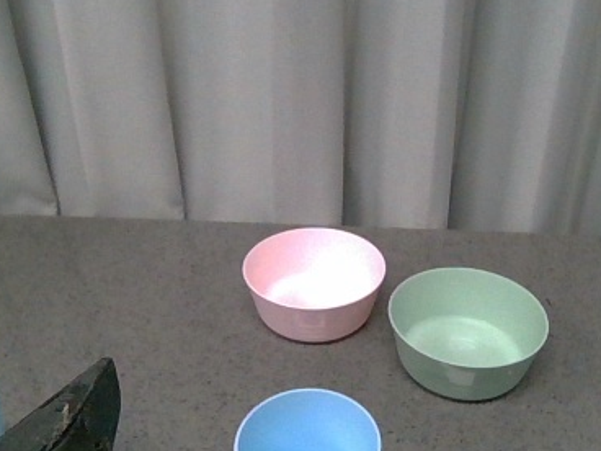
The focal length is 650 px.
distance camera to the spot at (440, 340):
53.0 centimeters
depth at the spot at (182, 227):
69.8 centimeters
depth to the spot at (428, 97):
61.8 centimeters
the spot at (428, 97) to the spot at (440, 340) dist:
23.4 centimeters
the spot at (178, 56) depth (from camera):
63.7 centimeters
depth of the spot at (66, 190):
72.0 centimeters
the spot at (392, 414) vs the spot at (69, 110) nearer camera:
the spot at (392, 414)
straight-line distance the spot at (178, 56) to the spot at (66, 190):
20.5 centimeters
